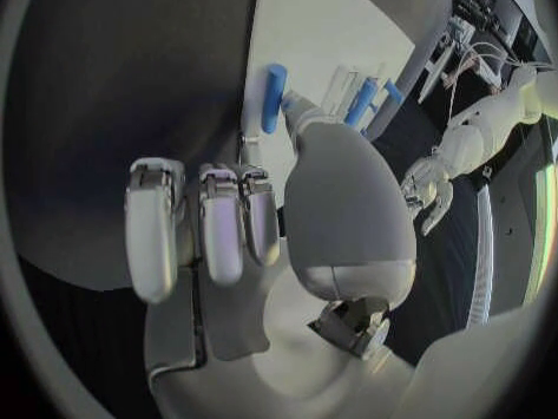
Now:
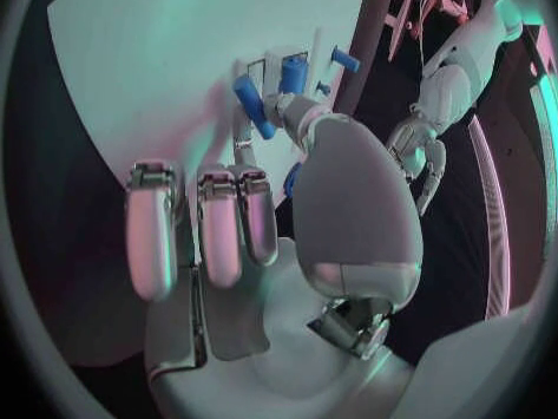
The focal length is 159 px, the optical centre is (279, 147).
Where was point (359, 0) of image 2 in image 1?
[411, 46]
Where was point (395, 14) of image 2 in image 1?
[434, 61]
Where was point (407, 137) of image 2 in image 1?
[425, 171]
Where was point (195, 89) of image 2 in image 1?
[316, 72]
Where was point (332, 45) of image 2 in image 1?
[387, 77]
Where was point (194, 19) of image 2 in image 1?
[335, 28]
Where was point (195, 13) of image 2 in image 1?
[337, 24]
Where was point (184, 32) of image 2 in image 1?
[328, 33]
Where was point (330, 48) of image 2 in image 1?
[385, 79]
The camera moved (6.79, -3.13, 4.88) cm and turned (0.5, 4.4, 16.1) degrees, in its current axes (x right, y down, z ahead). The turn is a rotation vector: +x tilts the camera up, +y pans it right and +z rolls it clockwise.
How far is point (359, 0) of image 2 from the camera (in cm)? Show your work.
Match in image 1: (411, 46)
Lens distortion: too large to triangulate
Estimated depth ~ 22.6 cm
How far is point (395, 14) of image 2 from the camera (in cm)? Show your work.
Match in image 1: (434, 61)
Lens distortion: too large to triangulate
Estimated depth ~ 97.6 cm
